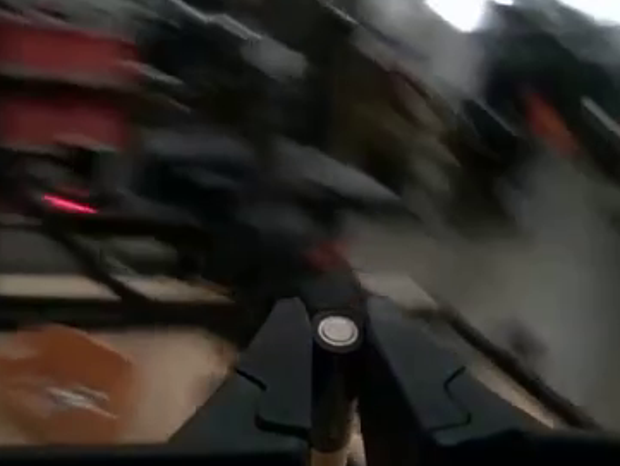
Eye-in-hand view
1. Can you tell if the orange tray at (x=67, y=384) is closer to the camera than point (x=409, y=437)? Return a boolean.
False
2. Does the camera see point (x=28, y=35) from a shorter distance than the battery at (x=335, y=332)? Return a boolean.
False
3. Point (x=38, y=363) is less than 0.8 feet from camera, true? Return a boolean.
False
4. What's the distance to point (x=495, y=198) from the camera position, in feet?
Approximately 13.0 feet
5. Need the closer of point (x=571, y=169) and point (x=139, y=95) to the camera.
Point (x=139, y=95)
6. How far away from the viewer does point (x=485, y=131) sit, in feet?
Approximately 12.9 feet
